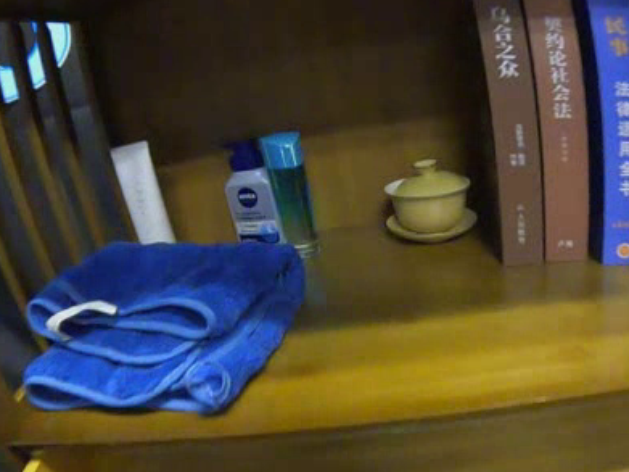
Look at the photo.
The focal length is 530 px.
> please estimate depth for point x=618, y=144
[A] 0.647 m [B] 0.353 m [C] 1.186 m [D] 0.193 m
B
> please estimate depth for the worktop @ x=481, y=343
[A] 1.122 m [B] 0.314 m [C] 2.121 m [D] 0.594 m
B
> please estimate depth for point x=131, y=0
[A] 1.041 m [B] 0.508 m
B
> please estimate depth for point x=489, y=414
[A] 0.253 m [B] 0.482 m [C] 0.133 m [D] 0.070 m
A
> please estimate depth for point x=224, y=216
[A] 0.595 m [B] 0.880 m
A
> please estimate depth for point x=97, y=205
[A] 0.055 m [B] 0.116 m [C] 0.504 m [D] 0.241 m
C
